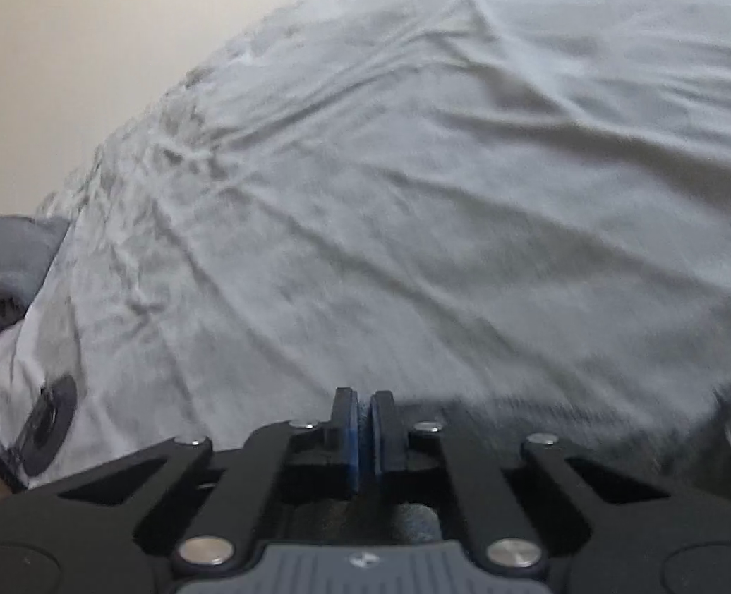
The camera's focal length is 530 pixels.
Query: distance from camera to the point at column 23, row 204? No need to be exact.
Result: Approx. 1358 mm.
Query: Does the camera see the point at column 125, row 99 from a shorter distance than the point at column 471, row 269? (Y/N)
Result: N.
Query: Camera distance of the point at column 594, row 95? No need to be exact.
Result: Approx. 261 mm.
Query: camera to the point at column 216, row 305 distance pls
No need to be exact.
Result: Approx. 308 mm.
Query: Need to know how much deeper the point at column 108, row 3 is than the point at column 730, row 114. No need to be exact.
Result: Approx. 1051 mm.
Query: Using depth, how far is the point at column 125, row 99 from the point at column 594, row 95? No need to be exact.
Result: Approx. 1501 mm.
